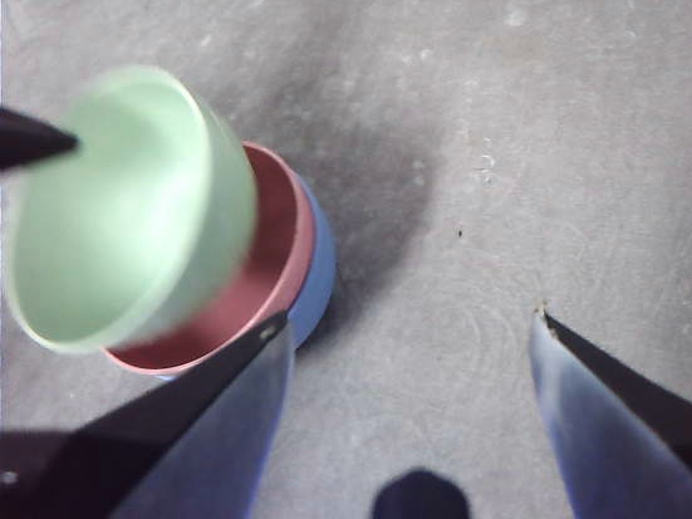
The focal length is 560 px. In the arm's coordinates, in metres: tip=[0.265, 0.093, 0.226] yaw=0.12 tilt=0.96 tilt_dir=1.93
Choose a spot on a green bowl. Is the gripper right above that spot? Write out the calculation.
Green bowl: pixel (118, 206)
Spot straight below the gripper: (535, 458)
Gap right in the image ≈ -0.212 m
Gap up in the image ≈ 0.129 m
Image right, in the arm's axes = (cos(yaw), sin(yaw)) = (cos(0.12), sin(0.12)) = (0.993, 0.120)
Image up, in the arm's axes = (-sin(yaw), cos(yaw)) = (-0.120, 0.993)
Move = gap right × image right + gap up × image up = -0.212 × (0.993, 0.120) + 0.129 × (-0.120, 0.993) = (-0.226, 0.103) m
Goal = tip + move = (0.265, 0.093) + (-0.226, 0.103) = (0.039, 0.196) m
Length of the move = √((-0.226)² + 0.103²) = 0.248 m
Lined up (within 0.02 m)? 0.248 ≥ 0.02, so no
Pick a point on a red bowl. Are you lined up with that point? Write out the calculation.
Red bowl: pixel (271, 254)
Spot straight below the gripper: (535, 458)
Gap right in the image ≈ -0.125 m
Gap up in the image ≈ 0.100 m
Image right, in the arm's axes = (cos(yaw), sin(yaw)) = (cos(0.12), sin(0.12)) = (0.993, 0.120)
Image up, in the arm's axes = (-sin(yaw), cos(yaw)) = (-0.120, 0.993)
Move = gap right × image right + gap up × image up = -0.125 × (0.993, 0.120) + 0.100 × (-0.120, 0.993) = (-0.136, 0.084) m
Goal = tip + move = (0.265, 0.093) + (-0.136, 0.084) = (0.129, 0.177) m
Length of the move = √((-0.136)² + 0.084²) = 0.160 m
Lined up (within 0.02 m)? 0.160 ≥ 0.02, so no
